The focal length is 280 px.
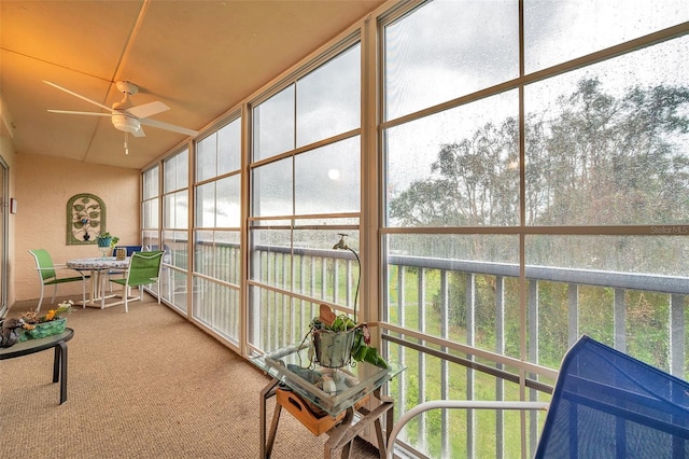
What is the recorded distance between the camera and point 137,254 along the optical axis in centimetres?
422

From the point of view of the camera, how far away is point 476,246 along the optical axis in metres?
1.26

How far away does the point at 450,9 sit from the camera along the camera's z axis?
139cm

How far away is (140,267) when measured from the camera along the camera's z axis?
4.30 metres

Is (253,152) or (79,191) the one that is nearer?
(253,152)

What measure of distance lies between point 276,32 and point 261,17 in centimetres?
15

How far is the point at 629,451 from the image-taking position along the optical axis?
71 centimetres

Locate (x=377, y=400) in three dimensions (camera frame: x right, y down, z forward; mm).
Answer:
(186, 969, 1592)

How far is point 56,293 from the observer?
5027mm

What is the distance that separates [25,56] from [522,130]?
3.32m

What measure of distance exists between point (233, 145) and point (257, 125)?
50 centimetres

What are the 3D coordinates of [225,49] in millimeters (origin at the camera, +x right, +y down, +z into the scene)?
(-829, -1256, 1954)

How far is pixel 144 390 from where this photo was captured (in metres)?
2.17

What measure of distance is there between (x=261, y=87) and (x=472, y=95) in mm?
1924

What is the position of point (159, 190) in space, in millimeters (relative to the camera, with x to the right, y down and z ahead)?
(-3251, -692, 4938)

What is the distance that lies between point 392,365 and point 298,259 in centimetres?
108

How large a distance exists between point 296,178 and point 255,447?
5.75 feet

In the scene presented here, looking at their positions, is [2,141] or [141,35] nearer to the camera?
[141,35]

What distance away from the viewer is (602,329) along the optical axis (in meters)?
1.00

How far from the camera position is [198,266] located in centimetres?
372

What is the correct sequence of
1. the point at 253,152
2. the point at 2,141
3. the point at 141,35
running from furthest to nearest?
1. the point at 2,141
2. the point at 253,152
3. the point at 141,35

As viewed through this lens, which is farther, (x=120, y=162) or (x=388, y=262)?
(x=120, y=162)

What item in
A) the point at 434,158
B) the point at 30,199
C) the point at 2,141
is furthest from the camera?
the point at 30,199
